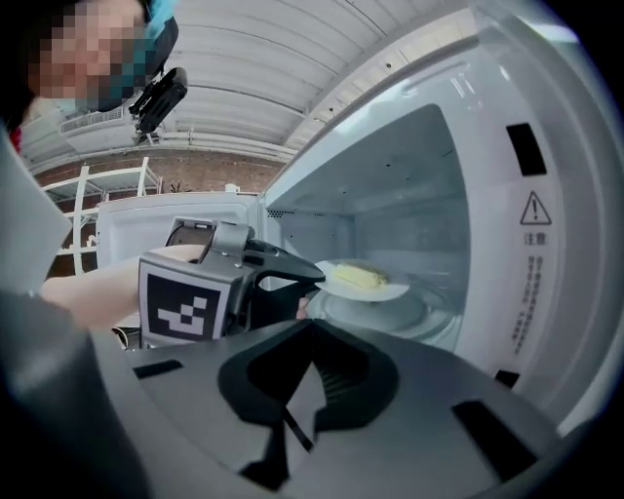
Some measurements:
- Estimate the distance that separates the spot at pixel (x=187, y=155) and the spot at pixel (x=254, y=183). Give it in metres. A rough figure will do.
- 1.2m
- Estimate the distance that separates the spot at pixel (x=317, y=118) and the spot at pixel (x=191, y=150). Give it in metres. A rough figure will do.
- 2.0m
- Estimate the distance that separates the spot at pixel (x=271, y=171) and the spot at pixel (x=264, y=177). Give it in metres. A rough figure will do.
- 0.2m
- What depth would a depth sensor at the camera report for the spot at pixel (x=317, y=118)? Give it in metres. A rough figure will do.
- 1.8m
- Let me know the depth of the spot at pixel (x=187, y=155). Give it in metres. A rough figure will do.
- 1.6m
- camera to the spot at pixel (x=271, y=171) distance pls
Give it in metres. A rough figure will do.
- 2.4m
